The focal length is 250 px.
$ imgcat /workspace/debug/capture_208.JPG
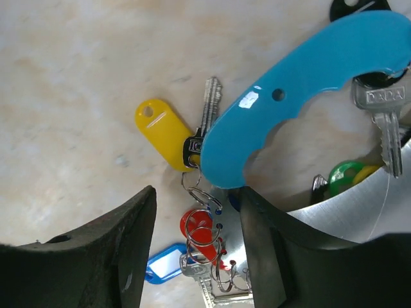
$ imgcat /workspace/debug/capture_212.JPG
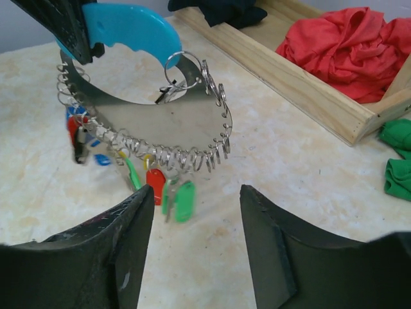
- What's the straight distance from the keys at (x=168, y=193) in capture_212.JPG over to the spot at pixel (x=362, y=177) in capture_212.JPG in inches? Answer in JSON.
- {"answer_in": 9.4}
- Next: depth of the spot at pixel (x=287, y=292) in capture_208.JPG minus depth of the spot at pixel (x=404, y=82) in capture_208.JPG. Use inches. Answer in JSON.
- {"answer_in": -1.9}
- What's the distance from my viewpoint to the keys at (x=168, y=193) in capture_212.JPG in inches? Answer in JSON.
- {"answer_in": 10.4}
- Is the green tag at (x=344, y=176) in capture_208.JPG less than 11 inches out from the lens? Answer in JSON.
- {"answer": true}
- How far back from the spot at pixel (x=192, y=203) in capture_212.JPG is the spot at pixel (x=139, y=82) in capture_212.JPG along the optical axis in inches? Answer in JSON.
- {"answer_in": 7.4}
